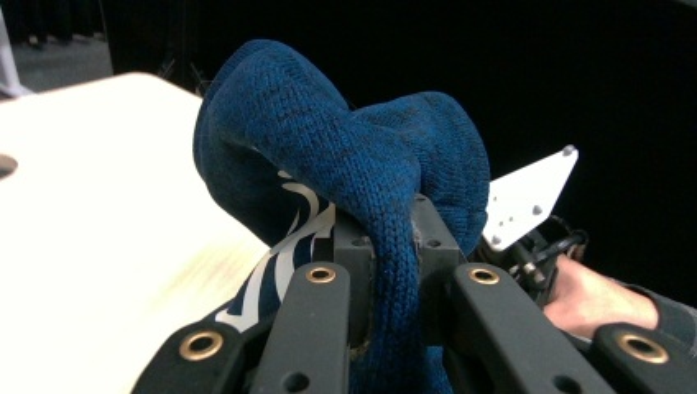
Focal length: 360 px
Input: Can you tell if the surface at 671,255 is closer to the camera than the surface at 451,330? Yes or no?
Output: no
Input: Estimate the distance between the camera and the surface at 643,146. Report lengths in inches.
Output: 33.9
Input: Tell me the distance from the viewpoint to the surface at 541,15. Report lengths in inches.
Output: 34.8
